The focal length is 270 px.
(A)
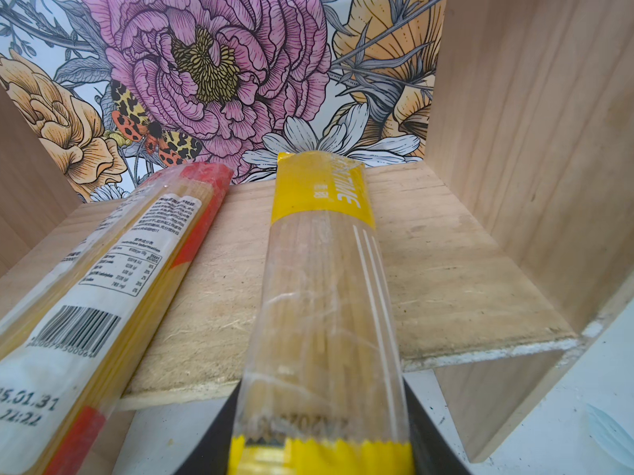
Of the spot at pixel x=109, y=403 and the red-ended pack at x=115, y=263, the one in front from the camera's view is the spot at pixel x=109, y=403.
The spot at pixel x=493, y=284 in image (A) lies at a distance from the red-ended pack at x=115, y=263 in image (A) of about 224 mm.
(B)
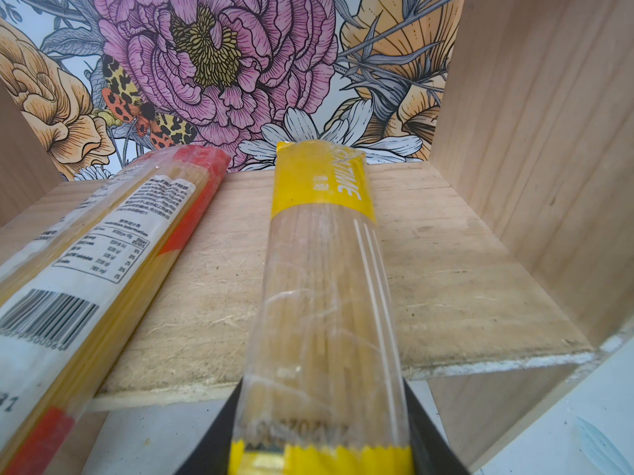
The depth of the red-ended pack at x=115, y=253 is 142 mm.
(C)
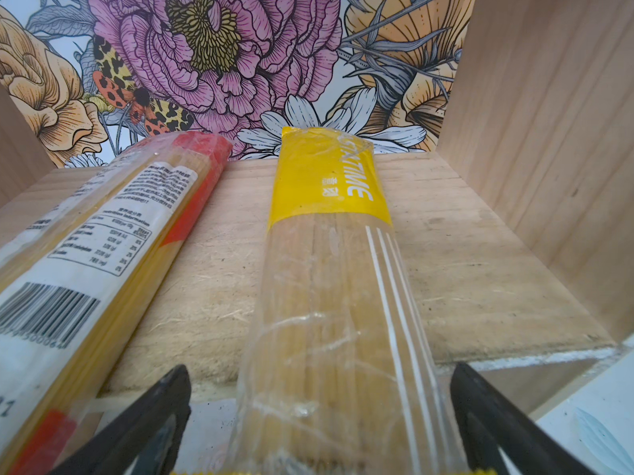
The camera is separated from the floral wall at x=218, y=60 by 367 mm.
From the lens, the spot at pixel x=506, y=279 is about 151 mm away.
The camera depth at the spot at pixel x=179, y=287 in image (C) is 151 mm.
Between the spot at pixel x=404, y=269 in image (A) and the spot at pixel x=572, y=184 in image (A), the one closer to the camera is the spot at pixel x=572, y=184 in image (A).
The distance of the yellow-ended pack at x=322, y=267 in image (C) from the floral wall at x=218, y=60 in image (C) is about 378 mm.
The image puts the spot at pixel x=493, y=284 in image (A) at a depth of 161 mm.
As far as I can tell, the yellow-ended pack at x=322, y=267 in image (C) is 111 mm from the camera.
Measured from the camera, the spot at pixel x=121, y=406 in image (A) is 139 mm away.
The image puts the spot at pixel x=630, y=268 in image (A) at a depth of 107 mm.
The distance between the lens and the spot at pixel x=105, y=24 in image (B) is 369 mm.
